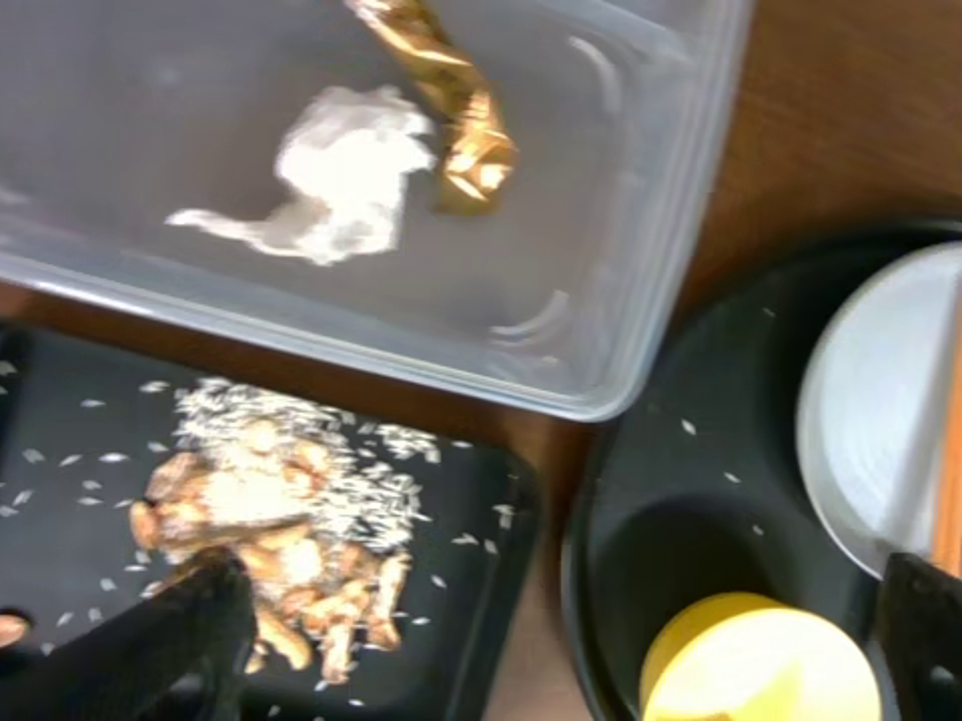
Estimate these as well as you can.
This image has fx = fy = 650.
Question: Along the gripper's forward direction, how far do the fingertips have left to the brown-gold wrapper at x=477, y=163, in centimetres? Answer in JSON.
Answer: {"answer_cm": 22.4}

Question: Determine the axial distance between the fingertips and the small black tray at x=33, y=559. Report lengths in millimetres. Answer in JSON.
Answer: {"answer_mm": 159}

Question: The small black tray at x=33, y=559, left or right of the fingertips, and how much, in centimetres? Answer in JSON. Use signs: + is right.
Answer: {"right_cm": -25.2}

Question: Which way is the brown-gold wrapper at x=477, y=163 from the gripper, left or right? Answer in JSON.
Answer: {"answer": "left"}

